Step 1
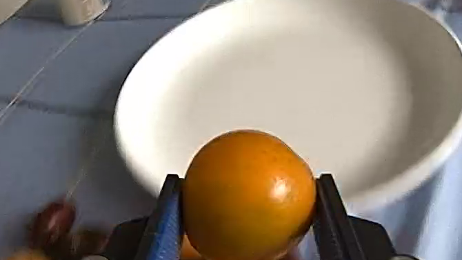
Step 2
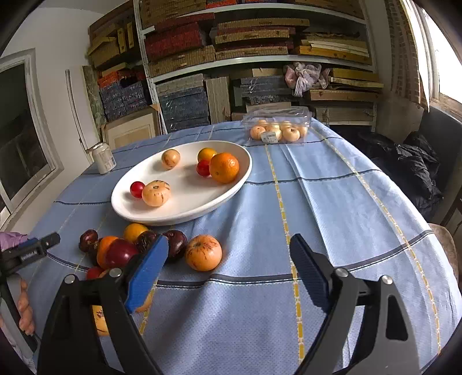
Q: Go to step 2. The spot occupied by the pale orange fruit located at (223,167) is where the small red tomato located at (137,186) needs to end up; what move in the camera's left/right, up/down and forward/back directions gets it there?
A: 6.0 inches right, 1.1 inches up and 0.6 inches back
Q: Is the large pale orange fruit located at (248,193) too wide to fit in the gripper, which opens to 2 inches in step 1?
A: no
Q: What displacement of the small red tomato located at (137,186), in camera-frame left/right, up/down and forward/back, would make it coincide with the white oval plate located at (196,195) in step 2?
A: 4.3 inches right, 0.6 inches down and 0.2 inches back
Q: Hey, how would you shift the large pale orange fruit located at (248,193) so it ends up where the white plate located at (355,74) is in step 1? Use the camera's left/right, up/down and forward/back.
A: 3.4 inches right, 1.3 inches up and 8.8 inches forward
